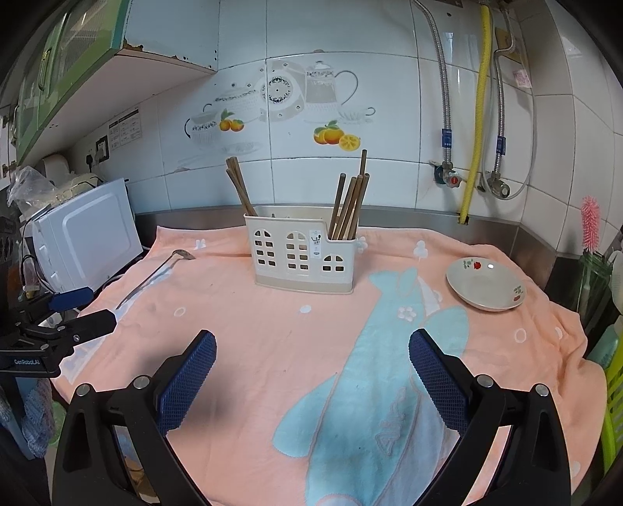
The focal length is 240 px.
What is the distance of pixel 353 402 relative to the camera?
0.816 feet

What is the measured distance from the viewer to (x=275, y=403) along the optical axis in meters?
0.25

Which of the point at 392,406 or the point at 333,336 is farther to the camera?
the point at 333,336

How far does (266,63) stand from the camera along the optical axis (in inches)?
15.12

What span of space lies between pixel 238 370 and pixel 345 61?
0.60m

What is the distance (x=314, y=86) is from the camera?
0.41 m

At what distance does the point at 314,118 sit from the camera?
44.4 centimetres

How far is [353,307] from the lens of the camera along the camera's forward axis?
40.5 cm

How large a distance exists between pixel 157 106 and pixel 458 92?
75.6 cm

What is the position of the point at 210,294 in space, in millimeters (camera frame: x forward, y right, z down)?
(441, -199, 58)

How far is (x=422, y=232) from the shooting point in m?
0.50

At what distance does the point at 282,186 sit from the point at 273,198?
3.9 centimetres

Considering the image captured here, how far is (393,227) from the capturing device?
51.1cm

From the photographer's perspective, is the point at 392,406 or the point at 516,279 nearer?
the point at 392,406

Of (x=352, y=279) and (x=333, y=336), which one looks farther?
(x=352, y=279)

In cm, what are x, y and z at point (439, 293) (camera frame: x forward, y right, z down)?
(42.0, 25.1, 5.7)

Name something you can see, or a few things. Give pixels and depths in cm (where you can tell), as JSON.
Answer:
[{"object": "white microwave", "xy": [88, 234]}, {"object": "small white dish", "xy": [485, 288], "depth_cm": 39.7}, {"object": "metal ladle", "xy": [183, 255], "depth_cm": 53.4}, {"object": "cream utensil holder", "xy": [302, 255], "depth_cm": 40.9}]

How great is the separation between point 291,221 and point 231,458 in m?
0.34
